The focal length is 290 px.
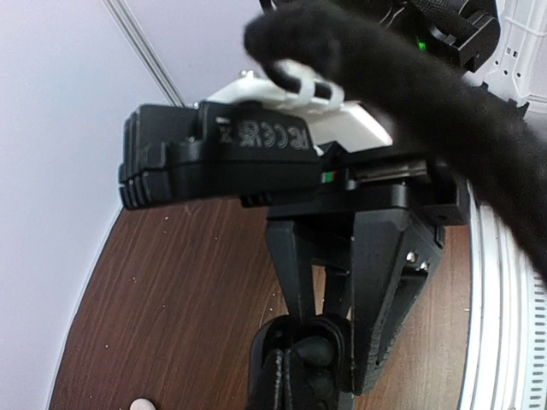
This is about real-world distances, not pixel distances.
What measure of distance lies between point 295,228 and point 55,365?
67.1cm

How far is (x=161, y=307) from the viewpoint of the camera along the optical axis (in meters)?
0.443

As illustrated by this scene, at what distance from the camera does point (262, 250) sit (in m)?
0.448

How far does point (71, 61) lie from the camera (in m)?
0.453

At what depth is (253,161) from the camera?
65 mm

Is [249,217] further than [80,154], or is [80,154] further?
[80,154]

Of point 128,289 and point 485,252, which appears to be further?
point 128,289

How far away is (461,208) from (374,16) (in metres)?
0.093

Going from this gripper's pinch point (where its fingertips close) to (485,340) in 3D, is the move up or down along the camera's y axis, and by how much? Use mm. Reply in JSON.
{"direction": "down", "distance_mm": 110}

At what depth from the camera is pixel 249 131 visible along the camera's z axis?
65 mm

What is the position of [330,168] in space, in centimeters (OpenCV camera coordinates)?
(2.1, -1.9, 11.9)

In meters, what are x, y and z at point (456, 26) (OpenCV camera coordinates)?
(0.096, -0.102, 0.114)

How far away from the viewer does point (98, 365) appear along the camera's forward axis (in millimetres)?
412

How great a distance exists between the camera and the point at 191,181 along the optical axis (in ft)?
0.182

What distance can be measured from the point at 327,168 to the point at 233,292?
1.137 feet

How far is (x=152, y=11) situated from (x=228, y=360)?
751 mm

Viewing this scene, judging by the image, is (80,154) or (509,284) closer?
(509,284)

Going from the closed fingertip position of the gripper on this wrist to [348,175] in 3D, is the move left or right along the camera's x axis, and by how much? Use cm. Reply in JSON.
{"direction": "right", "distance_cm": 2.6}

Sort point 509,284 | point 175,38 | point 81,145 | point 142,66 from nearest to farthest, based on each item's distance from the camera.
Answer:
point 509,284 < point 81,145 < point 175,38 < point 142,66

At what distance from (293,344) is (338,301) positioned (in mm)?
50

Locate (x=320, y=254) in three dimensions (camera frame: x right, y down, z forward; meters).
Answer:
(0.019, 0.020, 0.134)

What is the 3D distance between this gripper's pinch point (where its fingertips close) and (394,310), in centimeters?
6.1

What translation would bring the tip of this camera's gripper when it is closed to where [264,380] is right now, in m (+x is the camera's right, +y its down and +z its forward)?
(-0.006, -0.006, -0.021)

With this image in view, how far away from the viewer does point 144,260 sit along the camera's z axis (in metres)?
0.507

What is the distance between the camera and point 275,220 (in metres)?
0.133

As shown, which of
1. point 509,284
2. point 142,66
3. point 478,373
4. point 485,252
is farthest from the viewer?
point 142,66

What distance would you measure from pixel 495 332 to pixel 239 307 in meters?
0.364
